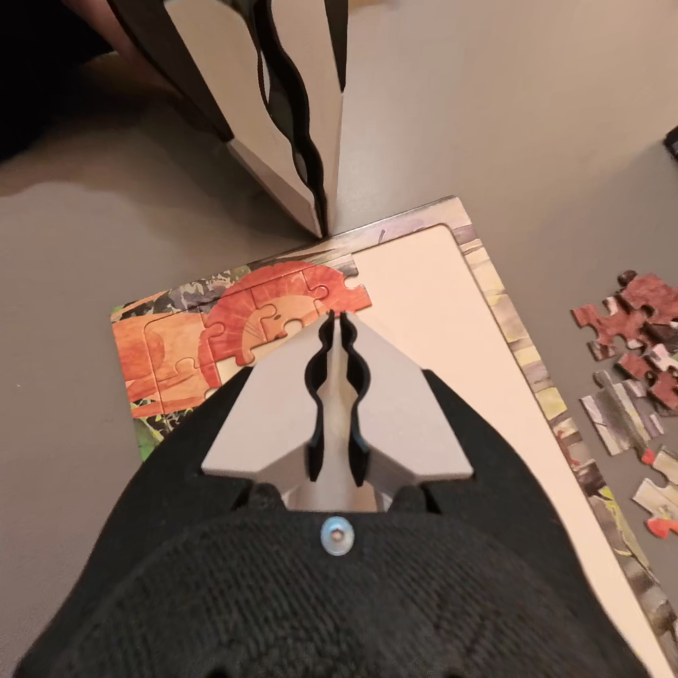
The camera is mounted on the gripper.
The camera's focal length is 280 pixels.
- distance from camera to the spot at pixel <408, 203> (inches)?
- Maybe 7.0 in.
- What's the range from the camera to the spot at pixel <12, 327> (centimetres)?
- Around 16.0 cm.
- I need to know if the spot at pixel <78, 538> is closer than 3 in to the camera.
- Nope.
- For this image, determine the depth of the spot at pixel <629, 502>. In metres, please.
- About 0.144 m from the camera.
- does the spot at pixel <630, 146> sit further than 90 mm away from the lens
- Yep.
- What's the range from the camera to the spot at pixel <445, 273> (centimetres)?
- It's about 16.9 cm away.
